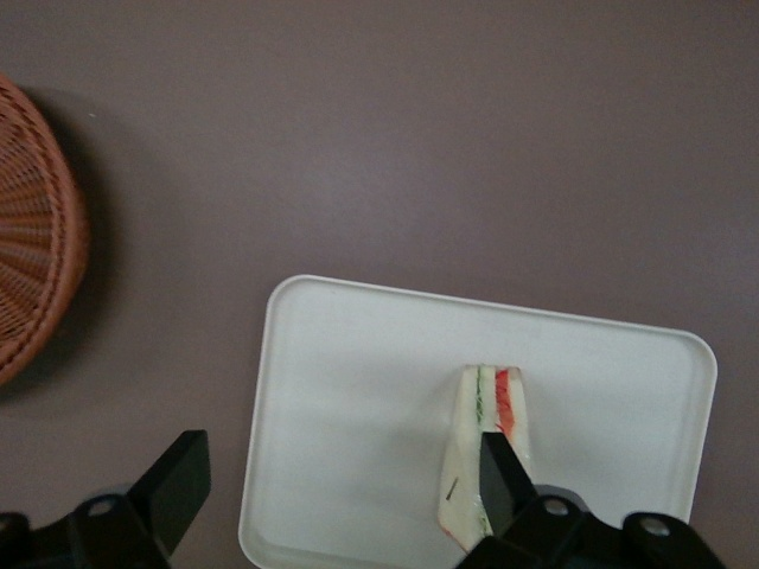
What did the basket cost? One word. Unknown
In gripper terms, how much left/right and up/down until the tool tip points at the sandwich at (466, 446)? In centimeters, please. 8.3 right, then 11.1 down
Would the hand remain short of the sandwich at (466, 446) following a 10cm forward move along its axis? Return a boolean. True
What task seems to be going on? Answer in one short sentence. The gripper seems to be picking up or placing a sandwich on a white tray.
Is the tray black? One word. No
